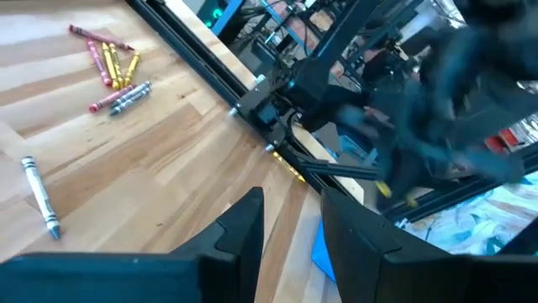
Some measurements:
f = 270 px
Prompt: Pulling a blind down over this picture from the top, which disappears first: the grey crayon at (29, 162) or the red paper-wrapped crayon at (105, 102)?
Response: the red paper-wrapped crayon

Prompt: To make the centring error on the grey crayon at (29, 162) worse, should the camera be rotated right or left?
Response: right

